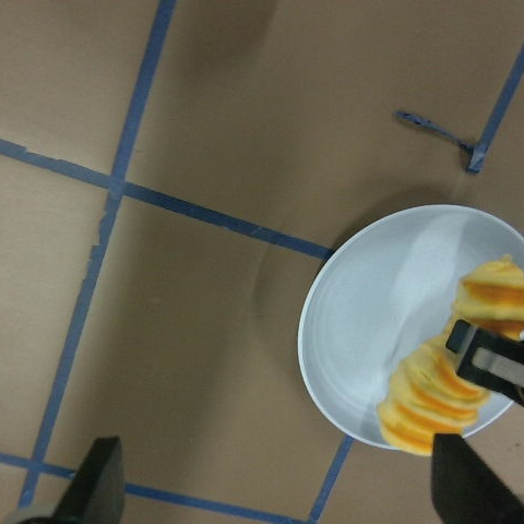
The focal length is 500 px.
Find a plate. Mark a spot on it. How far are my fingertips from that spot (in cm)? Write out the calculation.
Where the fingertips would meet: pixel (273, 445), depth ≈ 16.0 cm
Plate: pixel (380, 297), depth ≈ 42.1 cm
Forward = object depth − fingertip depth = 42.1 − 16.0 = 26.1 cm
Right of the fingertips ≈ 10.8 cm
Down from the fingertips ≈ -2.8 cm
Total distance = √(forward² + right² + down²) = √(26.1² + 10.8² + (-2.8)²) = 28.4 cm
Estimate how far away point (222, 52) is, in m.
0.366
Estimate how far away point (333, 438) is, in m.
0.458
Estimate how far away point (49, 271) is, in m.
0.399
